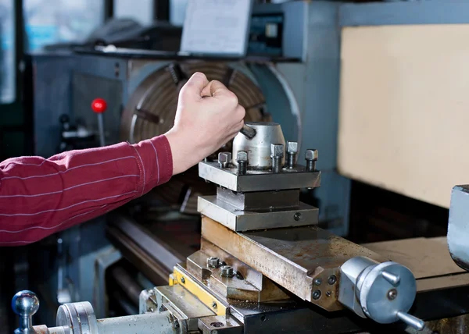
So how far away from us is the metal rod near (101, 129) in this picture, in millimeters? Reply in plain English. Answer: The depth of the metal rod near (101, 129) is 2148 mm.
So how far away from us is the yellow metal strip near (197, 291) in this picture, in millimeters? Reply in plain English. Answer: The depth of the yellow metal strip near (197, 291) is 1485 mm.
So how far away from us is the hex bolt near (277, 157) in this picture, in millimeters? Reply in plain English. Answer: The depth of the hex bolt near (277, 157) is 1439 mm.
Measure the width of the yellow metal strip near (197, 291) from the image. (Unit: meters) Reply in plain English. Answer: In reality, the yellow metal strip near (197, 291) is 0.017 m wide.
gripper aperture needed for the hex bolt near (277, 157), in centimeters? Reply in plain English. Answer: A grasp on the hex bolt near (277, 157) requires a jaw opening of about 1.7 cm.
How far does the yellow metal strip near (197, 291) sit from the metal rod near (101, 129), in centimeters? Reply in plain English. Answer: Straight-line distance, the metal rod near (101, 129) to the yellow metal strip near (197, 291): 75.4 cm.
